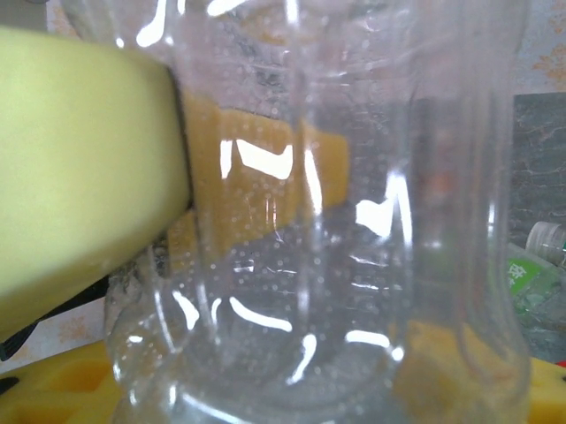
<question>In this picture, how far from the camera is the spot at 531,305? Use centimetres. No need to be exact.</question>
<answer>28 cm</answer>
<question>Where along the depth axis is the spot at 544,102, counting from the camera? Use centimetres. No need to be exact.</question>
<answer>46 cm</answer>
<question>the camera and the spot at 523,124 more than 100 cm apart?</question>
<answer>No</answer>
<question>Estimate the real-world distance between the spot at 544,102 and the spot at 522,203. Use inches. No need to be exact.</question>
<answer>7 in</answer>
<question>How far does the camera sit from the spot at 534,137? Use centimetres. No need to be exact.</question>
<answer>44 cm</answer>
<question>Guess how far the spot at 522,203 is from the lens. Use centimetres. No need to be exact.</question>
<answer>39 cm</answer>
